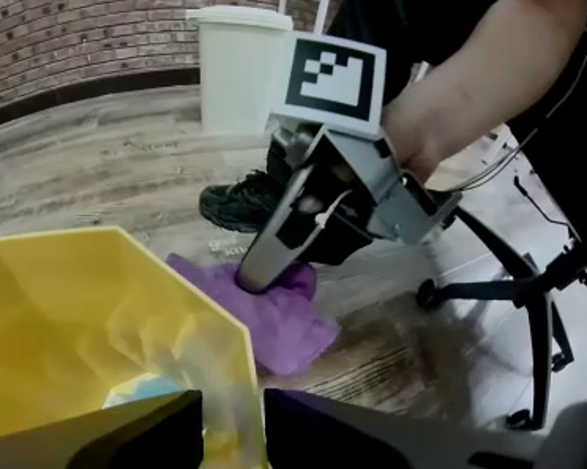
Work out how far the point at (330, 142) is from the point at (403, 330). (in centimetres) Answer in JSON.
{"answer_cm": 46.7}

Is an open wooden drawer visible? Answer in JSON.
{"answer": false}

